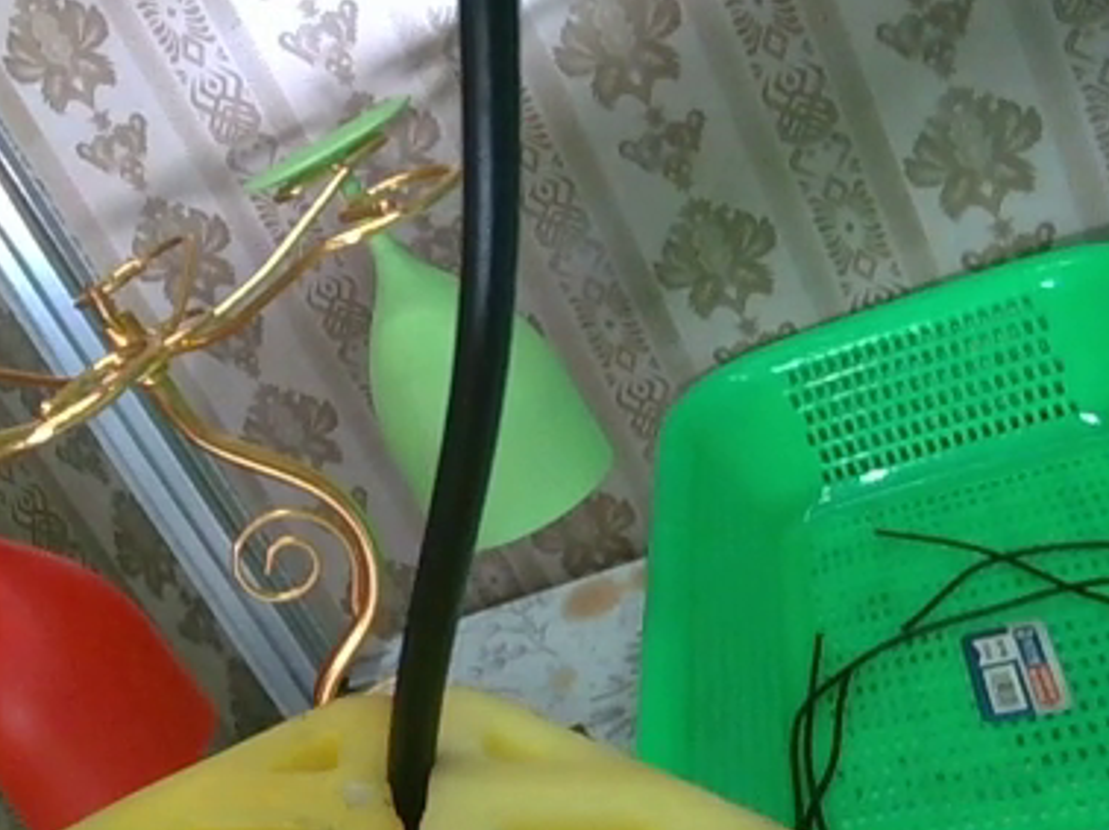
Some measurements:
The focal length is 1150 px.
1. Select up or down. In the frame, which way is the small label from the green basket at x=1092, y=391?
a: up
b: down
b
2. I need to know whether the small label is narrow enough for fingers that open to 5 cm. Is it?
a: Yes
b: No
a
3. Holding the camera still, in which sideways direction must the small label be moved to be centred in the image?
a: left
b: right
a
